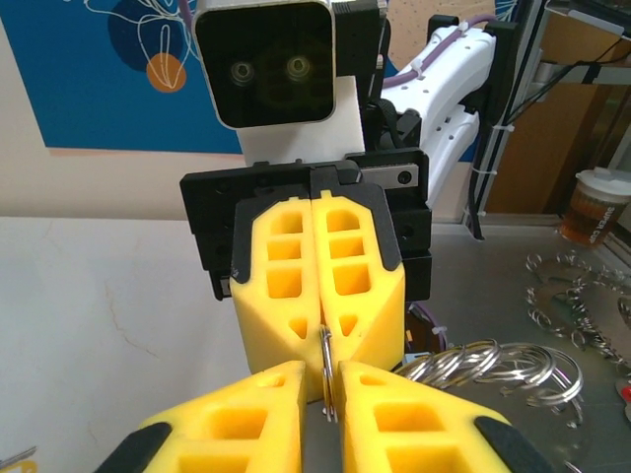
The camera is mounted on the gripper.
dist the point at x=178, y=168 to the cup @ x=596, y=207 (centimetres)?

76.0 centimetres.

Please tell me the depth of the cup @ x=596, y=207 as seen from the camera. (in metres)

0.691 metres.

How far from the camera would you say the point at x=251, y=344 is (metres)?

0.109 metres.

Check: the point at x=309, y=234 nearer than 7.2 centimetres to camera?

Nope.

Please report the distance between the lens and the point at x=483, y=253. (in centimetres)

69.7 centimetres.

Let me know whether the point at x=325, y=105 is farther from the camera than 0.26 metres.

Nope.

